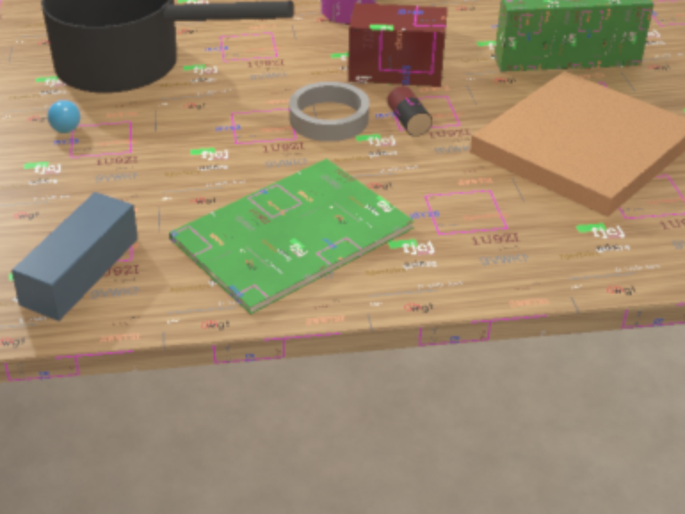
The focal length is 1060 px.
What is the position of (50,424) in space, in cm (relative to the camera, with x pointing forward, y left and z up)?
(198.0, 54.8, -31.6)

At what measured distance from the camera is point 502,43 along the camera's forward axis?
133.9cm

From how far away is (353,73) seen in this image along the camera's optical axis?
4.368ft

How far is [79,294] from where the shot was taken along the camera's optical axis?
1.02 metres

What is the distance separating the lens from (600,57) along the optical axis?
136.1cm

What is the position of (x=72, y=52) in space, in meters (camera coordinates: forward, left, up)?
(1.283, 0.335, 0.254)

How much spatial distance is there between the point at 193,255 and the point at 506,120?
1.320ft

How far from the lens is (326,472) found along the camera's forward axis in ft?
6.31

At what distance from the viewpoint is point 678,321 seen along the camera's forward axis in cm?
106.0

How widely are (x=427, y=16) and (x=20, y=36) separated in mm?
562

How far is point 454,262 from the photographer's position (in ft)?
3.55

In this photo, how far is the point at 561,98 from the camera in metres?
1.27

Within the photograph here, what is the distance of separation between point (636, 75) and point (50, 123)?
720 millimetres
